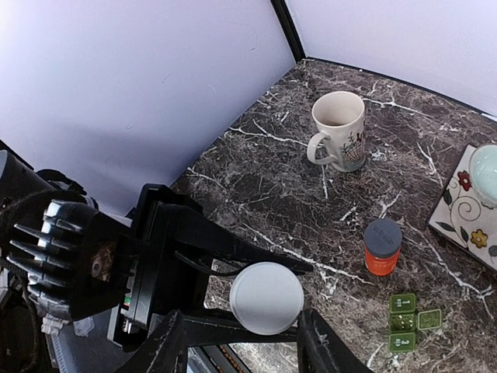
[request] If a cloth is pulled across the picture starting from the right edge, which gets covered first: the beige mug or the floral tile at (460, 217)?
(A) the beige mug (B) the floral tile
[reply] B
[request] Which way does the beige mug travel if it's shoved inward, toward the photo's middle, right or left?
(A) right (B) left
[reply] B
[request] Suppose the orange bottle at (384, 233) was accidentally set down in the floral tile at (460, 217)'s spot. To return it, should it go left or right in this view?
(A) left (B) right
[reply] A
